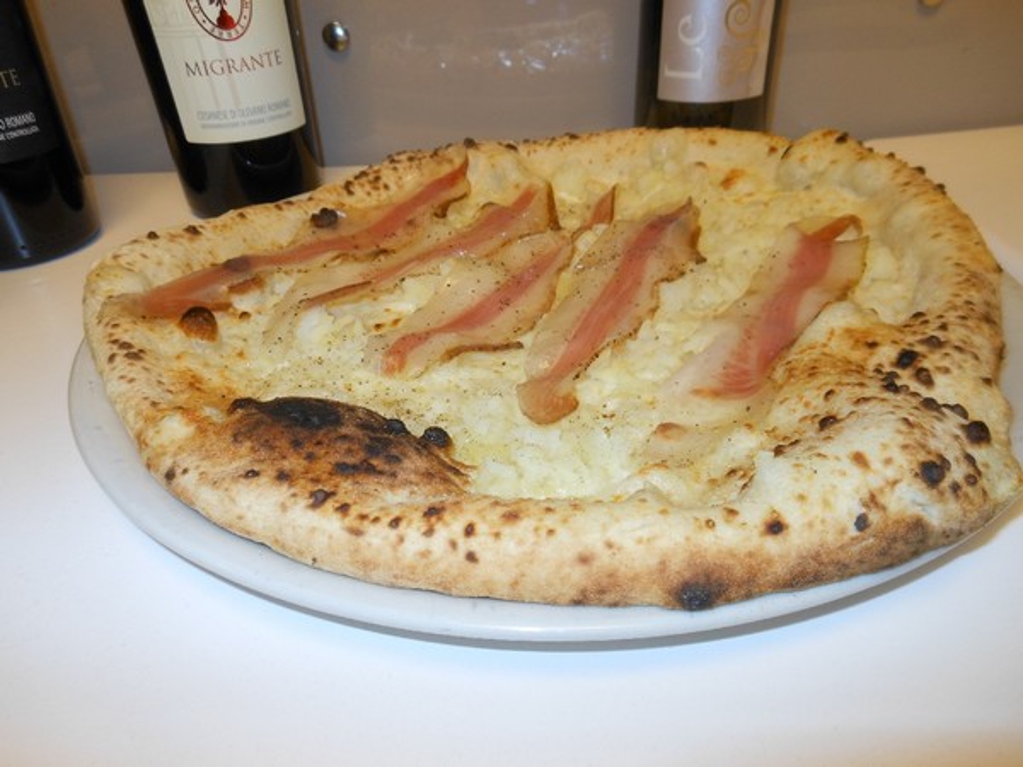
**Question:** Find the difference in distance from the camera, the pancetta slice at (x=314, y=246) versus the pizza at (x=575, y=367).
**Answer:** 0.072 m

**Question:** Find the difference in distance from the camera, pixel (x=333, y=130) versus pixel (x=9, y=582).
**Answer:** 0.266 m

**Question:** Find the difference in distance from the camera, pixel (x=503, y=362) versus pixel (x=374, y=609).
**Answer:** 0.092 m

**Question:** How far apart are the pizza at (x=575, y=367) and the pancetta slice at (x=314, y=246) in real space, point to point?
**Answer:** 0.129 m

**Question:** How far do you reckon pixel (x=9, y=582) is from pixel (x=374, y=609)?
**Answer:** 0.118 m

